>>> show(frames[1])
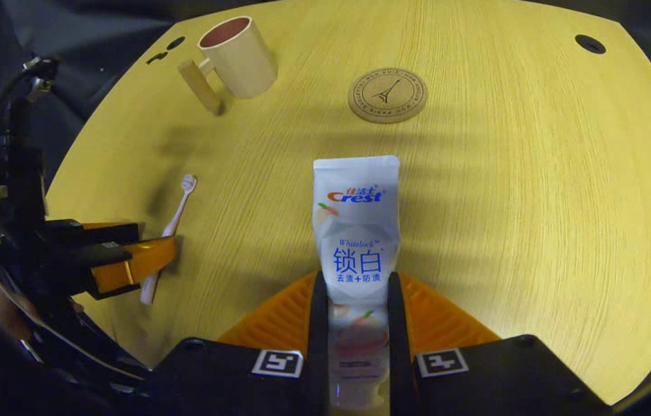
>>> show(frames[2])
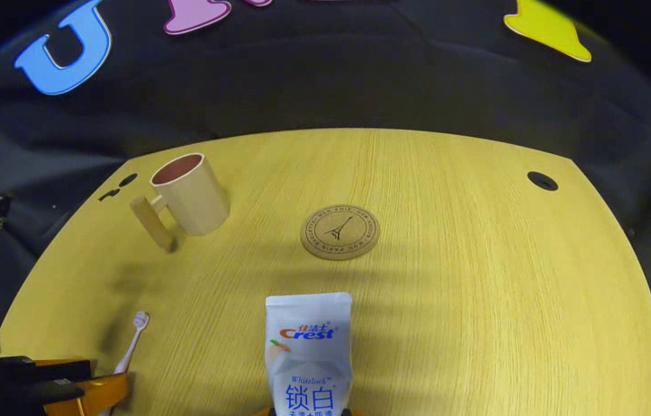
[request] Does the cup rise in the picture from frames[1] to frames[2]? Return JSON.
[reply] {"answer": "no"}
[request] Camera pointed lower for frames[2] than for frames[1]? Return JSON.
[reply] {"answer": "no"}
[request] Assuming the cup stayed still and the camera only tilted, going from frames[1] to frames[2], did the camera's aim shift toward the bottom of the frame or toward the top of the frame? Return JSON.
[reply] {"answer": "toward the top of the frame"}
